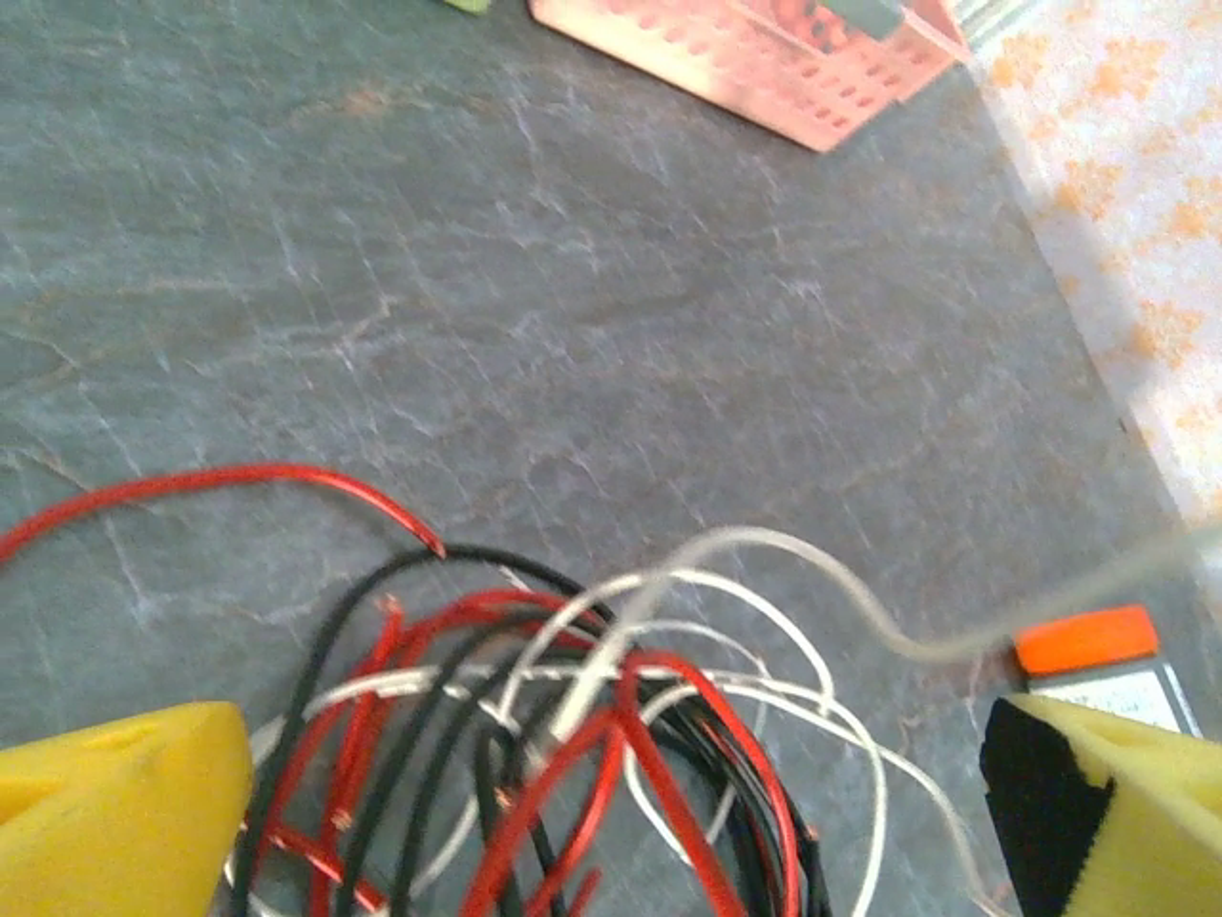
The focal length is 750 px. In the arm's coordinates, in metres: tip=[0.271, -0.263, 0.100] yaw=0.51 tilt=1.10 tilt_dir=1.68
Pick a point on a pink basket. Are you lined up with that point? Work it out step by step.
Pink basket: at (774, 62)
Where the gripper would land if lowered straight down: (374, 790)
Error right in the picture ≈ 0.124 m
Error up in the picture ≈ 0.306 m
Picture right, in the arm's axes = (cos(yaw), sin(yaw)) = (cos(0.51), sin(0.51)) = (0.873, 0.488)
Picture up, in the arm's axes = (-sin(yaw), cos(yaw)) = (-0.488, 0.873)
Move = error right × picture right + error up × picture up = 0.124 × (0.873, 0.488) + 0.306 × (-0.488, 0.873) = (-0.041, 0.328) m
Target = tip + move = (0.271, -0.263) + (-0.041, 0.328) = (0.230, 0.065) m
Distance to move = √((-0.041)² + 0.328²) = 0.331 m
Lined up (within 0.02 m)? 0.331 ≥ 0.02, so no
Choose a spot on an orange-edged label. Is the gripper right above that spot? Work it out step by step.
Orange-edged label: at (1114, 635)
Where the gripper would land if lowered straight down: (374, 790)
Error right in the picture ≈ 0.276 m
Error up in the picture ≈ 0.069 m
Picture right, in the arm's axes = (cos(yaw), sin(yaw)) = (cos(0.51), sin(0.51)) = (0.873, 0.488)
Picture up, in the arm's axes = (-sin(yaw), cos(yaw)) = (-0.488, 0.873)
Move = error right × picture right + error up × picture up = 0.276 × (0.873, 0.488) + 0.069 × (-0.488, 0.873) = (0.207, 0.195) m
Target = tip + move = (0.271, -0.263) + (0.207, 0.195) = (0.478, -0.068) m
Distance to move = √(0.207² + 0.195²) = 0.284 m
Lined up (within 0.02 m)? 0.284 ≥ 0.02, so no
